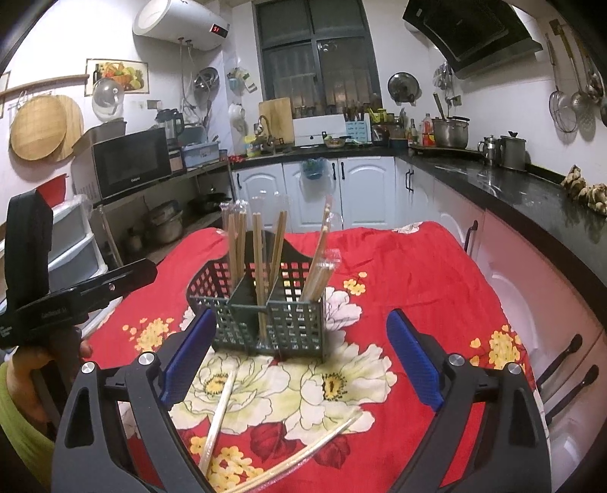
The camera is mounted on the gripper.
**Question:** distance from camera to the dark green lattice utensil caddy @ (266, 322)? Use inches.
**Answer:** 11.0 in

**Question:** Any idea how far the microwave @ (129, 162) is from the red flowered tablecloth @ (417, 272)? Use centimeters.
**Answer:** 114.8 cm

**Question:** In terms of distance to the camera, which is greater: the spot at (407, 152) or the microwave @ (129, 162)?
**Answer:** the spot at (407, 152)

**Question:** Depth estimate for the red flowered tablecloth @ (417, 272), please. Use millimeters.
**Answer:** 409 mm

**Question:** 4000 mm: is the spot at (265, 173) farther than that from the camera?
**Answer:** nope

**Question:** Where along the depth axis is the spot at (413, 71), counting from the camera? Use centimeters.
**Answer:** 145.5 cm

